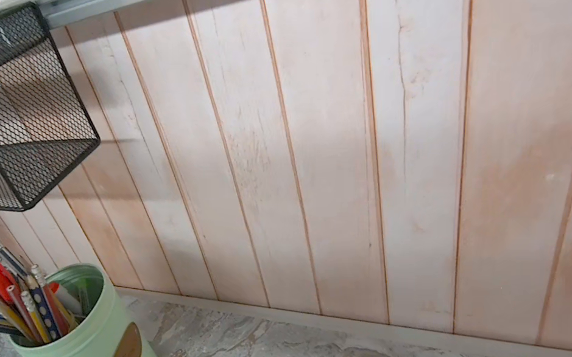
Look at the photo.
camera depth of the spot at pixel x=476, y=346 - 0.430m
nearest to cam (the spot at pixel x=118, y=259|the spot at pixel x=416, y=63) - the spot at pixel x=416, y=63
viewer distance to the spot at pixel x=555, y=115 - 0.326m
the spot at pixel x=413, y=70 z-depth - 0.338m
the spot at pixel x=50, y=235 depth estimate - 0.614m
